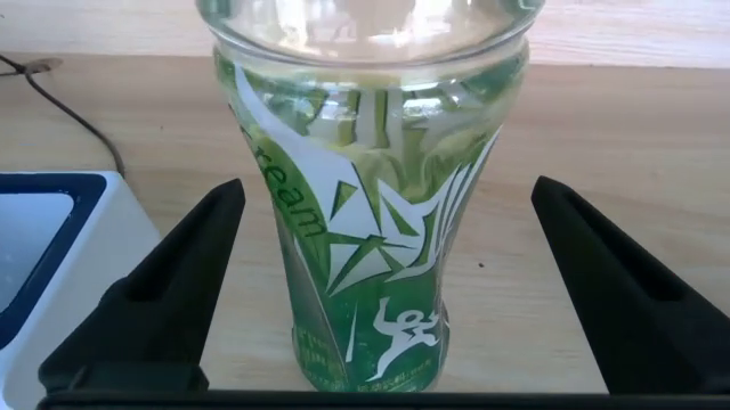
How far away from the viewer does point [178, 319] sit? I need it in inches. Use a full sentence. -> In camera coordinates, point [178, 319] has a depth of 3.0 in.
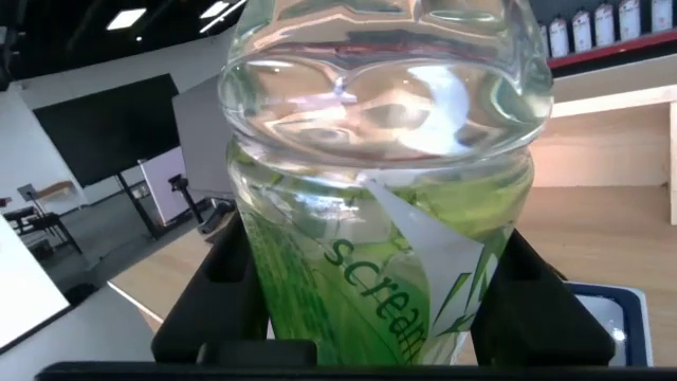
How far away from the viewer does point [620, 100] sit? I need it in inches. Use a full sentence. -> In camera coordinates, point [620, 100] has a depth of 14.4 in.
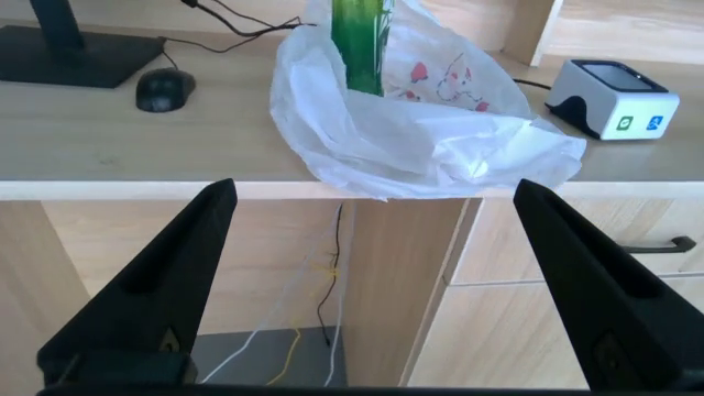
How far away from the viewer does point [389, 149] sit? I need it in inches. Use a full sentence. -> In camera coordinates, point [389, 149] has a depth of 10.2 in.
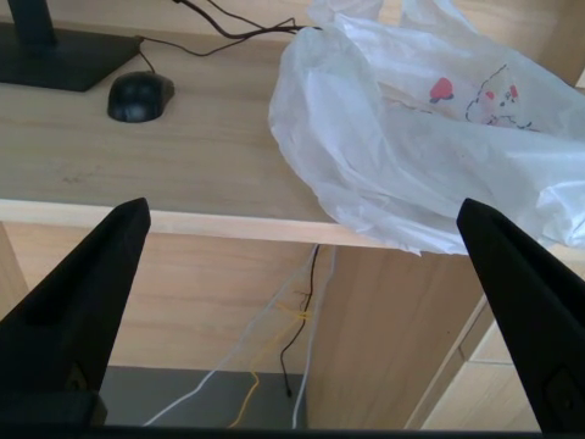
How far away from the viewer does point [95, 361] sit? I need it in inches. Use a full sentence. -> In camera coordinates, point [95, 361] has a depth of 3.5 in.
